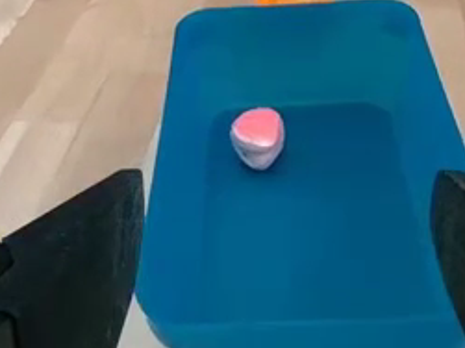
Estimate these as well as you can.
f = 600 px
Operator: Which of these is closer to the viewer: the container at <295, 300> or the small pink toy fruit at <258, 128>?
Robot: The container.
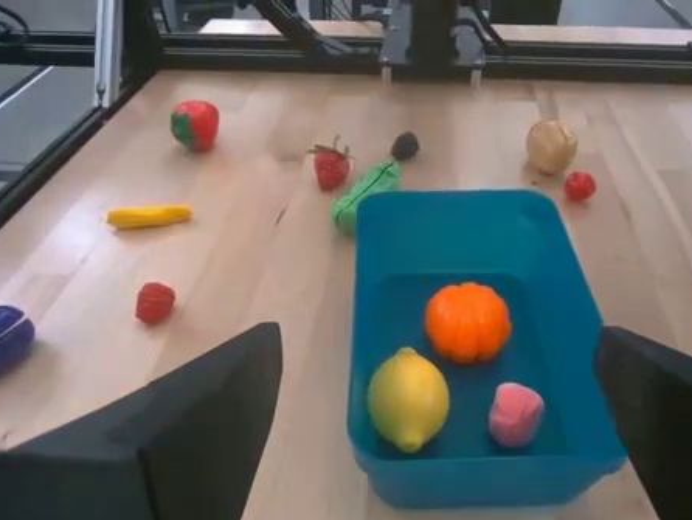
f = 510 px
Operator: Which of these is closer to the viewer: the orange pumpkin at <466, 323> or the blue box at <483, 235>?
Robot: The orange pumpkin.
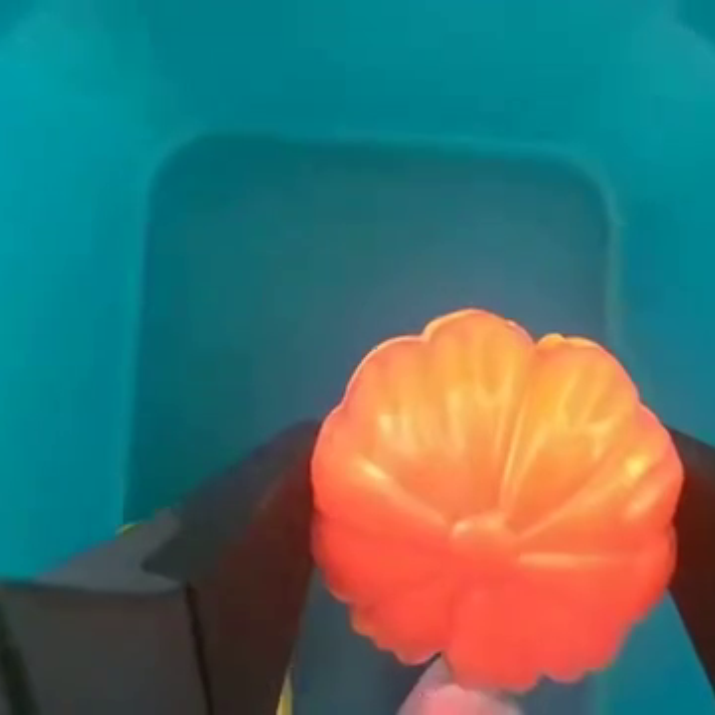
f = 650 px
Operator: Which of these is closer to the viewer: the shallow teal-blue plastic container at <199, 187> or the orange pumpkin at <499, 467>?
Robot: The orange pumpkin.
